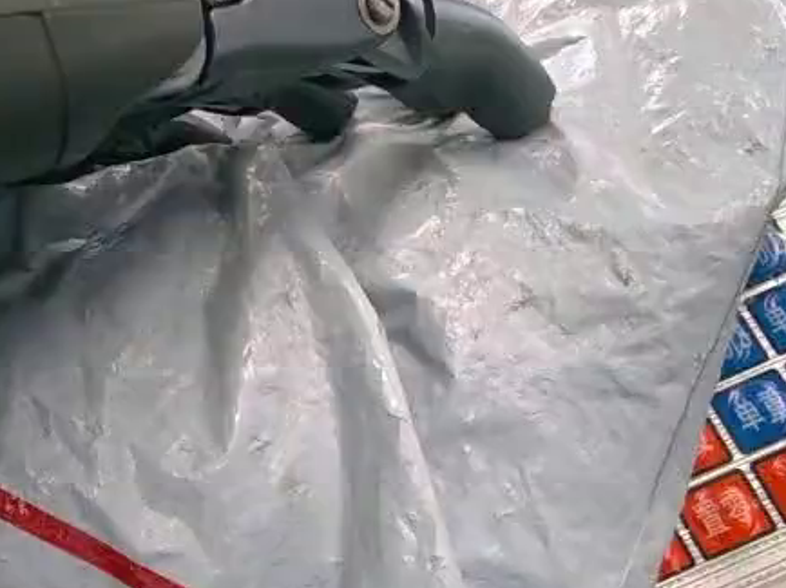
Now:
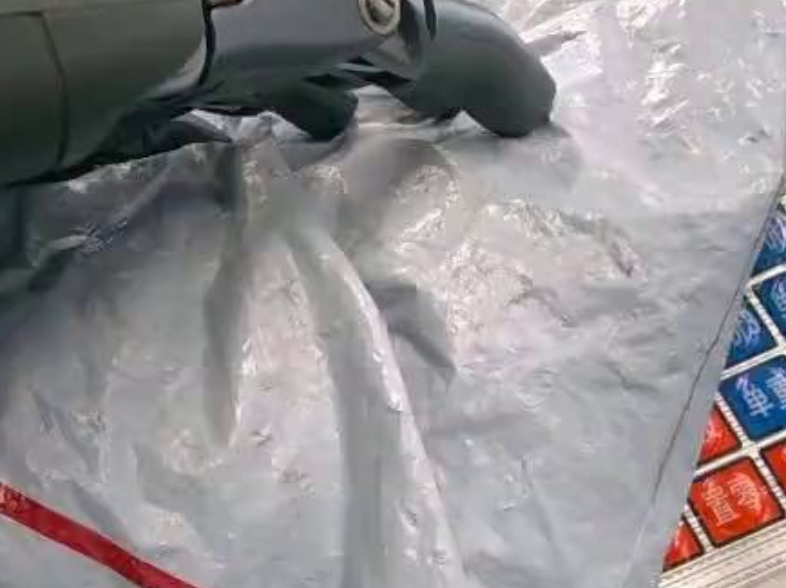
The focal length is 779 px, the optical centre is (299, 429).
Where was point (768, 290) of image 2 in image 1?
[760, 304]
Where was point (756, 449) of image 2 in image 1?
[746, 462]
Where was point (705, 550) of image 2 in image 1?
[695, 563]
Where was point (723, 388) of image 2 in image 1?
[715, 401]
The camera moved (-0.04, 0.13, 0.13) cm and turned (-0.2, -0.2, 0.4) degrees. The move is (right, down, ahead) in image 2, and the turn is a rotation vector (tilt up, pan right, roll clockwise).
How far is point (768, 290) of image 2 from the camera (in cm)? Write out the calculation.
In image 1: (760, 304)
Lens distortion: small
With the camera's turn undone = (760, 304) rotated by (0.2, 0.2, -0.4) degrees = (763, 298)
Shift in y = 298 - 290 = 8 px, too small to triangulate
Depth by eye ≈ 15.7 cm
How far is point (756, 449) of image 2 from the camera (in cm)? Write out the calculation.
In image 1: (746, 462)
Lens distortion: small
With the camera's turn undone = (746, 462) rotated by (0.2, 0.2, -0.4) degrees = (750, 456)
Shift in y = 456 - 449 = 7 px, too small to triangulate
Depth by eye ≈ 14.8 cm
